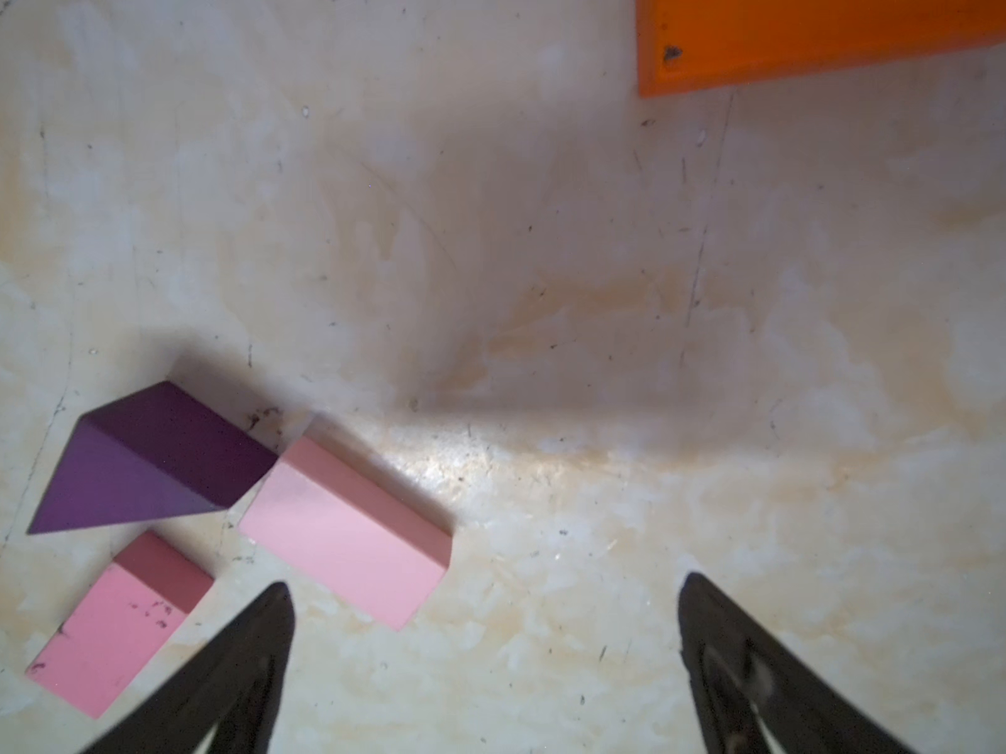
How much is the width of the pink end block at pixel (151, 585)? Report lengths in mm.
28 millimetres
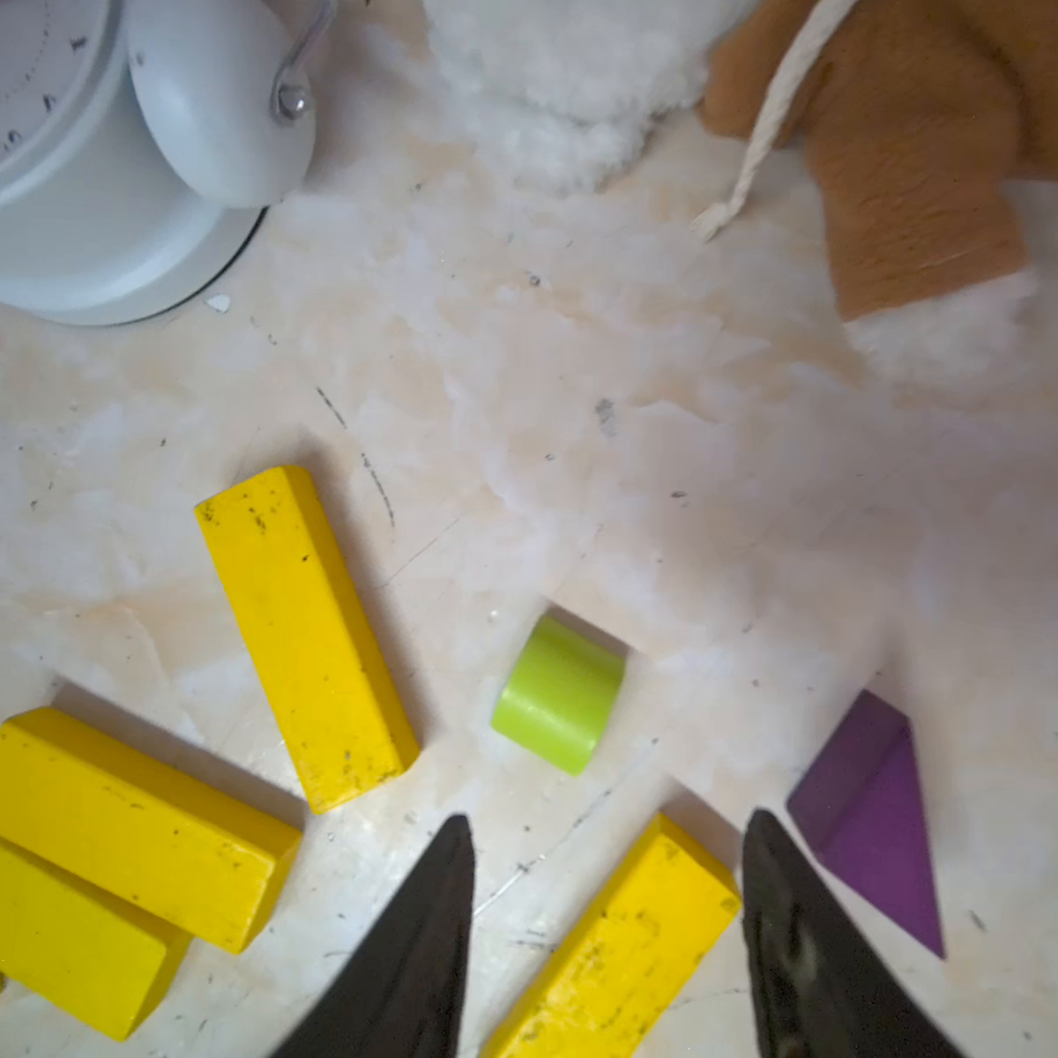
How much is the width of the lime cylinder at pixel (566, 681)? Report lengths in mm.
30 millimetres
